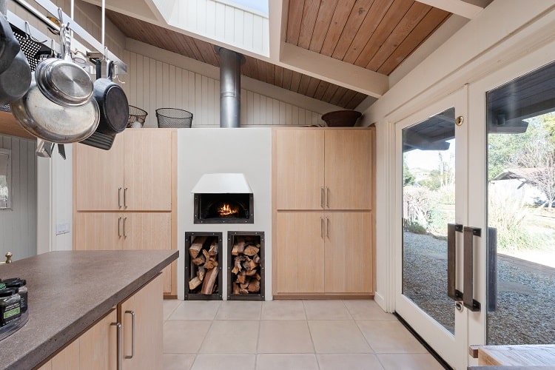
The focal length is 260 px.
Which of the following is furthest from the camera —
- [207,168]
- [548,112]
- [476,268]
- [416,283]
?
[207,168]

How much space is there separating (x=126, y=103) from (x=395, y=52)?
2.11 metres

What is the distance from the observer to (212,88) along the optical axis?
3758mm

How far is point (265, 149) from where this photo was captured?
3010mm

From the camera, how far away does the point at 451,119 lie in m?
1.88

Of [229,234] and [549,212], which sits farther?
[229,234]

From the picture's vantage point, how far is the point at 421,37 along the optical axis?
6.38 ft

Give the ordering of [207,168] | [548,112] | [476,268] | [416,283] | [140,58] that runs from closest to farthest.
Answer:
[548,112]
[476,268]
[416,283]
[207,168]
[140,58]

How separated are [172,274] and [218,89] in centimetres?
261

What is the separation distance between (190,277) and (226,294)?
48 cm

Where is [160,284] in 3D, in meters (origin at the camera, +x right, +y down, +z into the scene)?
(-0.75, 0.64, 1.64)

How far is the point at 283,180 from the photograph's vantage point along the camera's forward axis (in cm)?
301

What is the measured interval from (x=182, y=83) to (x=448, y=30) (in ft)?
10.7

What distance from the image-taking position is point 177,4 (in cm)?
246

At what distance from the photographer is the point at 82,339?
2.99 feet

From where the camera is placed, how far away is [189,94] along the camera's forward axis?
3.74m

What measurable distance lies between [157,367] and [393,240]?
2.29 metres

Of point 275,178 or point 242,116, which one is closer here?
point 275,178

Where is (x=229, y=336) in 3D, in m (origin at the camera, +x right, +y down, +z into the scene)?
(-0.43, 1.36, 2.30)

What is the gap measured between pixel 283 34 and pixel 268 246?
7.18 feet

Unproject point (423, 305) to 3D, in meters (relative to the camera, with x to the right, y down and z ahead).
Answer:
(1.30, 1.07, 2.27)

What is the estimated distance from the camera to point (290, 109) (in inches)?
150
